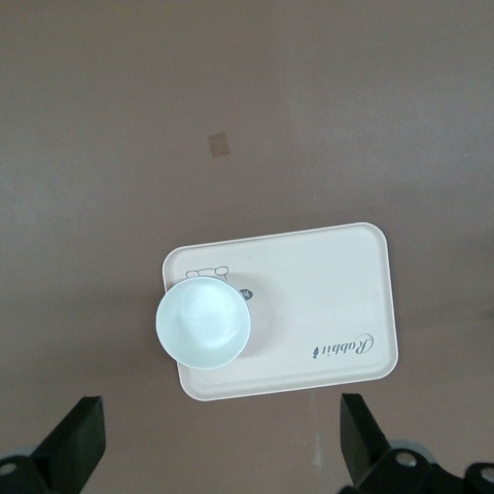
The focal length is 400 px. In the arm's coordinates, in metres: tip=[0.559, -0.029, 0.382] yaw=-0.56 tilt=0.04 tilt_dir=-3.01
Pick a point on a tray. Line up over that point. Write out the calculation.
Tray: pixel (315, 288)
Spot straight below the gripper: (250, 265)
Offset right in the image ≈ 0.087 m
Offset up in the image ≈ -0.034 m
Image right, in the arm's axes = (cos(yaw), sin(yaw)) = (cos(-0.56), sin(-0.56)) = (0.847, -0.531)
Image up, in the arm's axes = (-sin(yaw), cos(yaw)) = (0.531, 0.847)
Move = offset right * image right + offset up * image up = 0.087 * (0.847, -0.531) + (-0.034) * (0.531, 0.847) = (0.056, -0.075) m
New position = tip + move = (0.559, -0.029) + (0.056, -0.075) = (0.615, -0.104) m
Length of the move = sqrt(0.056^2 + (-0.075)^2) = 0.094 m
Lined up before the move (within 0.02 m)? 0.094 >= 0.02, so no
